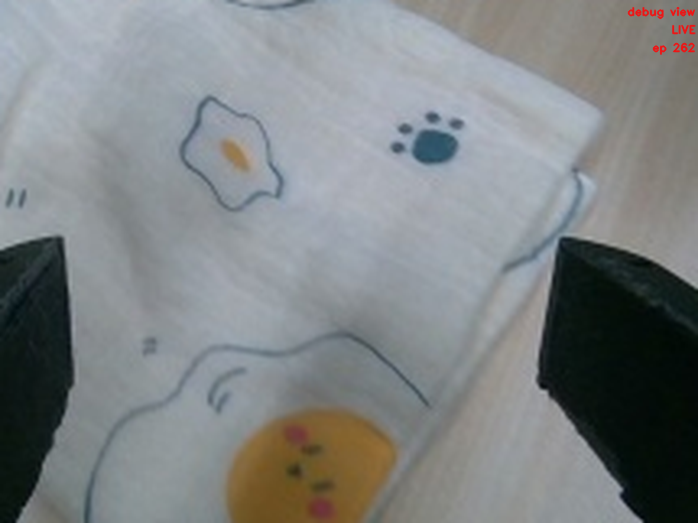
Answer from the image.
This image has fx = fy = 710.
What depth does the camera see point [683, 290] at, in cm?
8.9 centimeters.
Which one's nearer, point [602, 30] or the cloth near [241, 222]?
The cloth near [241, 222].
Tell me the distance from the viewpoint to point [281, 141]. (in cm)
17.8 centimeters.
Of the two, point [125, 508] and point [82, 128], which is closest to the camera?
Point [125, 508].
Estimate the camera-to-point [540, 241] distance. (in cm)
18.2 centimeters.
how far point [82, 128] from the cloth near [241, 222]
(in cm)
4.9 centimeters.
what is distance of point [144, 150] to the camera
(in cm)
17.5 centimeters.
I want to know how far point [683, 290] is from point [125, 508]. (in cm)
12.0 centimeters.
